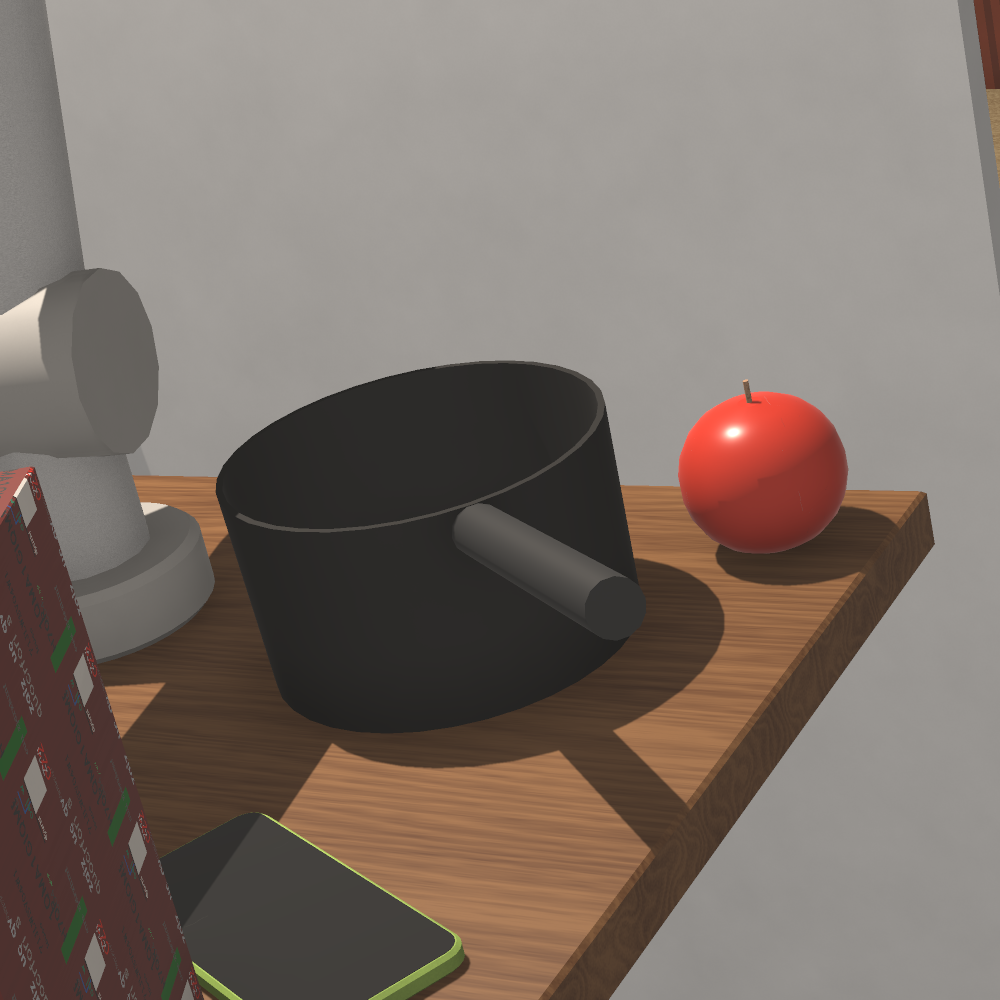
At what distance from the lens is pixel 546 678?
40.18 inches

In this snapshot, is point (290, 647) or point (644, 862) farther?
point (290, 647)

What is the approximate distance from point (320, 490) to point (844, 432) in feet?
0.931

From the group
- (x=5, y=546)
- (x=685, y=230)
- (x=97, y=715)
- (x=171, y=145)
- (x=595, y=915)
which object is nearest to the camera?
(x=5, y=546)

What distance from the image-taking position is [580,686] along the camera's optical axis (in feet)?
3.367

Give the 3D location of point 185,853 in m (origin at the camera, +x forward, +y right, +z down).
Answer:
(0.955, -0.121, 0.136)

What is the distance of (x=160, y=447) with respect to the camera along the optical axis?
58.33 inches

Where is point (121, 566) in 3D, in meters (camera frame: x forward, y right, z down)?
(1.155, -0.176, 0.031)

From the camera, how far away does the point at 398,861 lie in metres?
0.932

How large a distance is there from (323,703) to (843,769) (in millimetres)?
412

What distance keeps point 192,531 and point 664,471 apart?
272mm

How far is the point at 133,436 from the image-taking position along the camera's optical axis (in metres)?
1.140

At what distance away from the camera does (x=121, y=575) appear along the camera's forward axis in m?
1.146

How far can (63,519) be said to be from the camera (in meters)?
1.139

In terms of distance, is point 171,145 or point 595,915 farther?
point 171,145

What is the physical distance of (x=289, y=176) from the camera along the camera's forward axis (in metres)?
1.343

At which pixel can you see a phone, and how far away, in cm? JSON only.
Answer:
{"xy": [297, 921], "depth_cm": 89.3}

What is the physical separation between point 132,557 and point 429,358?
0.257m
